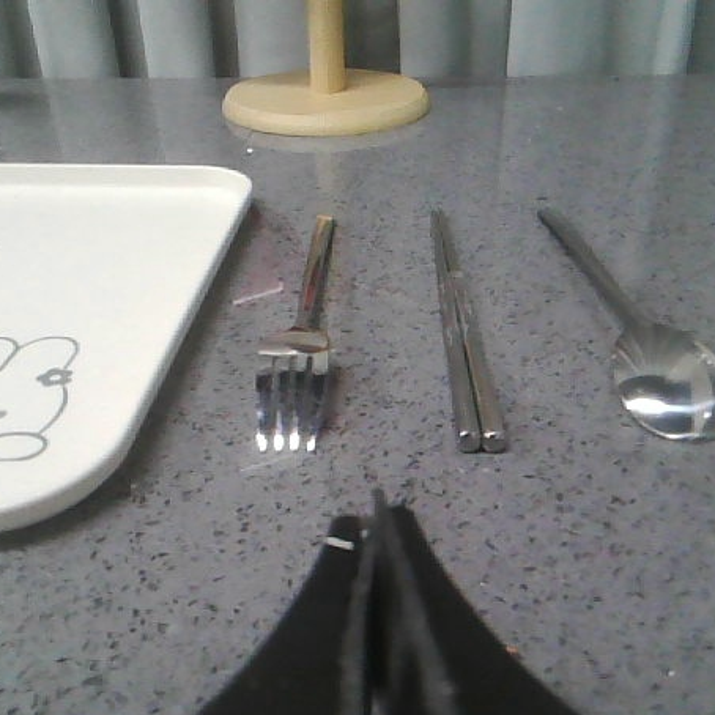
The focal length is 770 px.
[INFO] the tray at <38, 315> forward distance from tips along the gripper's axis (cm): 19.0
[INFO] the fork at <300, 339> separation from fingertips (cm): 14.2
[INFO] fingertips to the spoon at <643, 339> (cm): 18.1
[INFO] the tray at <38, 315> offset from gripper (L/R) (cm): left 13.0
